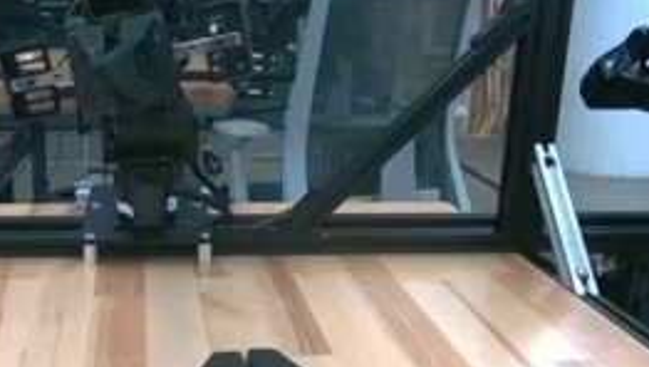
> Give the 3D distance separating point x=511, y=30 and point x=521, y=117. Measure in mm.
81
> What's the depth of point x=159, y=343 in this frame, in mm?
563
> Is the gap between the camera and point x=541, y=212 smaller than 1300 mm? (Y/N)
Y
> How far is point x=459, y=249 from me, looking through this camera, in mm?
820
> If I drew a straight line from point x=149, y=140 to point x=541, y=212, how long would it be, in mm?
376
